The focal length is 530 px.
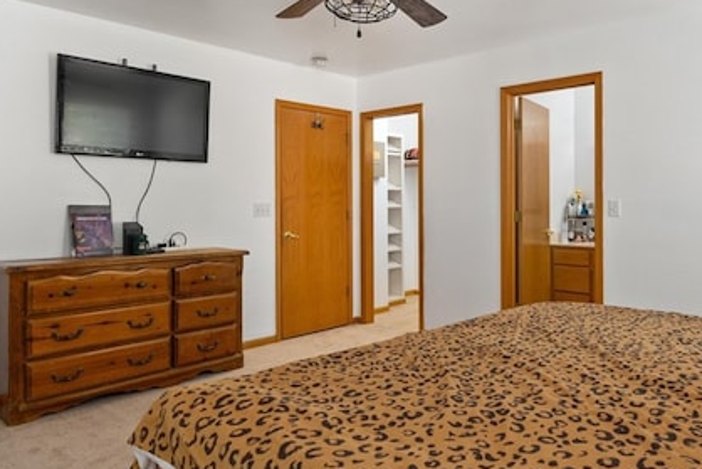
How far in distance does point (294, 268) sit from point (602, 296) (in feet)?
8.84

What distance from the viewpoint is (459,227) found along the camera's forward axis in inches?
180

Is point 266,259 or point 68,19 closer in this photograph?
point 68,19

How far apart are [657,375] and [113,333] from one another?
3.09 metres

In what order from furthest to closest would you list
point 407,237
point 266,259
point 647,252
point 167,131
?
point 407,237
point 266,259
point 167,131
point 647,252

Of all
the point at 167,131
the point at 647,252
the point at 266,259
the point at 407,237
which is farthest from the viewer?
the point at 407,237

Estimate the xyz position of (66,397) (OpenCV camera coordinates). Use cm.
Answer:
(-161, 93, 334)

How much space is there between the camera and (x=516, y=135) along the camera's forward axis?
4243 mm

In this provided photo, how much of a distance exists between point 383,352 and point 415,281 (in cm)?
541

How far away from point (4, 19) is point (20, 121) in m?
0.62

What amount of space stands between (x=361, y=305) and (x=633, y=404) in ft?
14.3

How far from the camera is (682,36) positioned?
10.4 feet

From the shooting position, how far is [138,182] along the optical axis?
4077mm

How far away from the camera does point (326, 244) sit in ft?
17.3

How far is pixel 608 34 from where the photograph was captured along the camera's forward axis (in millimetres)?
3539

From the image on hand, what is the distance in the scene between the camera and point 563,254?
4781 mm

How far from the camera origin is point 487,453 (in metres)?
1.06

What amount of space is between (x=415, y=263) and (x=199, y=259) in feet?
12.5

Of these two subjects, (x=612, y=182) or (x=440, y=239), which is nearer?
(x=612, y=182)

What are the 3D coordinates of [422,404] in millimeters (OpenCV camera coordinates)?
(184, 427, 1349)

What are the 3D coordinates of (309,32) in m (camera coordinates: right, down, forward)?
(-0.29, -1.48, 3.94)

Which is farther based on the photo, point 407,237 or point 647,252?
point 407,237

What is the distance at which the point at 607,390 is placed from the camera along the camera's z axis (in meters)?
1.37
